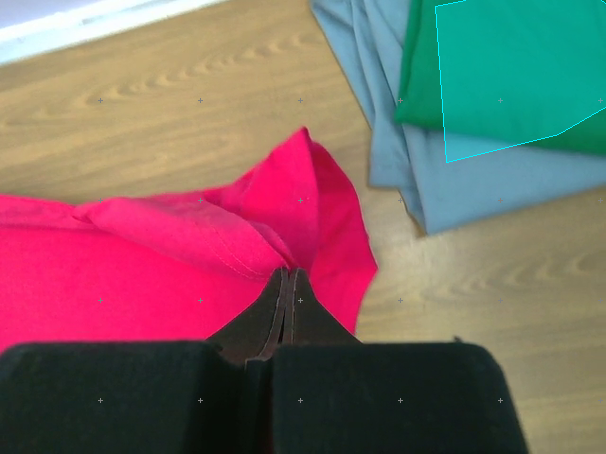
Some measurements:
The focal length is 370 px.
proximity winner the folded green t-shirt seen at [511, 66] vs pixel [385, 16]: The folded green t-shirt seen at [511, 66]
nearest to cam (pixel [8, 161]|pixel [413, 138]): Pixel [413, 138]
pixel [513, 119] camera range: 9.4 inches
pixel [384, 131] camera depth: 11.1 inches
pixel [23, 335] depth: 12.8 inches
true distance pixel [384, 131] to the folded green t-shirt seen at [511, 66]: 3.6 inches
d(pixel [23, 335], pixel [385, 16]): 16.1 inches
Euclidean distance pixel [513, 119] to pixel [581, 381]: 7.7 inches
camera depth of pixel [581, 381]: 10.6 inches
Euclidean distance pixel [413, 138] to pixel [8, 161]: 15.3 inches
